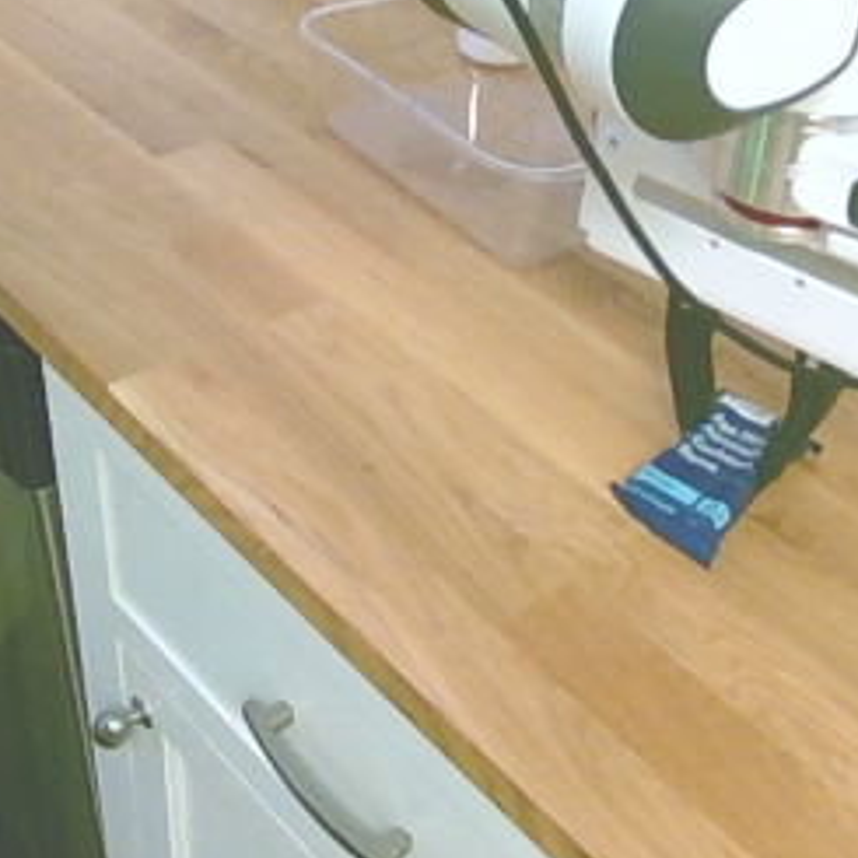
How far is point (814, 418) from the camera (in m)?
0.636
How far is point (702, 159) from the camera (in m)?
0.575
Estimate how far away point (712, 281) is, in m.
0.628
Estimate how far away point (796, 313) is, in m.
0.604
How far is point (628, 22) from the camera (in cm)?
44.0
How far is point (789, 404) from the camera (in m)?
0.642
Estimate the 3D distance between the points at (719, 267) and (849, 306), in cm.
6.6
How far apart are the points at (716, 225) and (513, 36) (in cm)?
15.9
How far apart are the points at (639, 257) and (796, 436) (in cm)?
11.4
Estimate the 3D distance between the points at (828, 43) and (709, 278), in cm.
17.3
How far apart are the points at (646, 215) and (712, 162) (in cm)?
7.4
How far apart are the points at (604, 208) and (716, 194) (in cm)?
7.1
